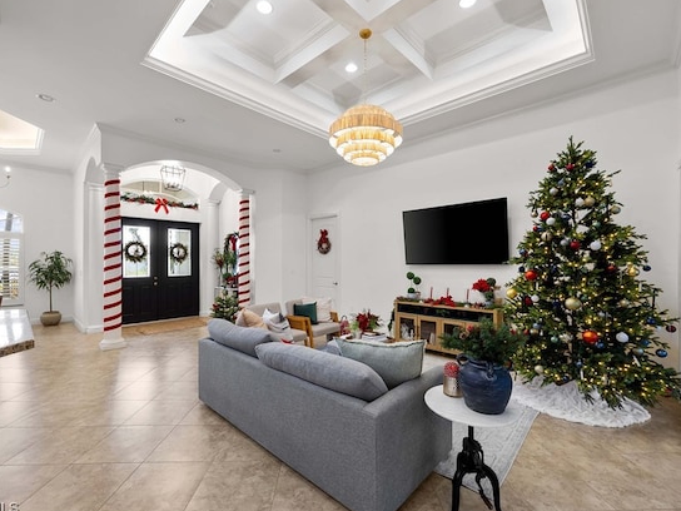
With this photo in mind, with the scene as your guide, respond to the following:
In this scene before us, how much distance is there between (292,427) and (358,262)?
4021 mm

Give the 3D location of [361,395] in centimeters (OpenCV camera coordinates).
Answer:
(11, 74, 179)

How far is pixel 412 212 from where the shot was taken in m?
5.11

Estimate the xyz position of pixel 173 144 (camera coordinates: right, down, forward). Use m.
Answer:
(-2.63, -1.74, 5.27)

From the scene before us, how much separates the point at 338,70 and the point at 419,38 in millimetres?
1002

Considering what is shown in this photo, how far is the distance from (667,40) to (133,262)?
8.51m

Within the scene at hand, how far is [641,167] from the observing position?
3.48 metres

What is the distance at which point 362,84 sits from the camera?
4.42 metres

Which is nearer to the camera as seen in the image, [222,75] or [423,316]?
[222,75]

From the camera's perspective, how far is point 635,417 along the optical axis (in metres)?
2.84

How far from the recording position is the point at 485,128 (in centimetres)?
450

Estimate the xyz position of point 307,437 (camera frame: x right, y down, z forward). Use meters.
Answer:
(-0.20, 1.06, 1.97)

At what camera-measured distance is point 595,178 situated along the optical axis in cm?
300

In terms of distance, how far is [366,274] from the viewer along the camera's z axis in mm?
5820

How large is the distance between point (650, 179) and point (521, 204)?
1.16 m

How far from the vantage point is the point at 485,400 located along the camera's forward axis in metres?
1.62

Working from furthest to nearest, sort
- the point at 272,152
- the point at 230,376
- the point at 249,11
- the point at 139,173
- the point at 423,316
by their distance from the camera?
the point at 139,173 → the point at 272,152 → the point at 423,316 → the point at 249,11 → the point at 230,376

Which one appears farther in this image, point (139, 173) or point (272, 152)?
point (139, 173)

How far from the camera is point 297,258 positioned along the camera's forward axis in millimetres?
6720

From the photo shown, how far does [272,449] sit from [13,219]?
7556mm

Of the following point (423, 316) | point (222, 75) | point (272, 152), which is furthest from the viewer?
point (272, 152)

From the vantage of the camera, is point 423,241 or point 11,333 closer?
point 11,333

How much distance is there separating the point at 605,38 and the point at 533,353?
283cm
